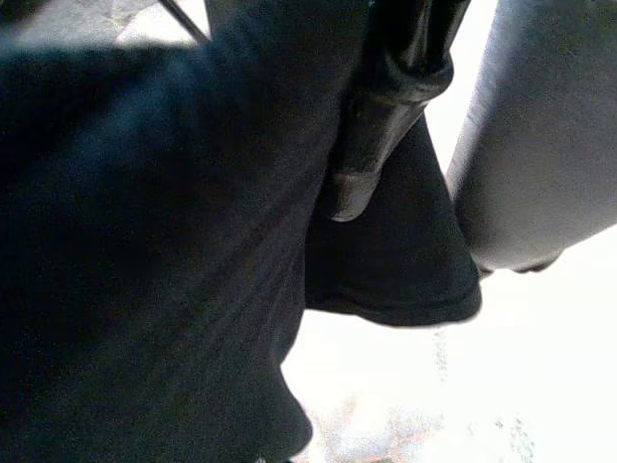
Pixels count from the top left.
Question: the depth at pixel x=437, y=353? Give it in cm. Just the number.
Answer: 56.0

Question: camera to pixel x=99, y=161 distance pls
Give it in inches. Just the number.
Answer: 2.6

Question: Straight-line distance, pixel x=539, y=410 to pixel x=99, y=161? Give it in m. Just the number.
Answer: 0.597

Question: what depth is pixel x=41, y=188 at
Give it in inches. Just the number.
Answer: 2.4

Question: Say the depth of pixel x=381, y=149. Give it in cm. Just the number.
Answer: 7.4

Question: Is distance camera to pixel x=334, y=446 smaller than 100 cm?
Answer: Yes

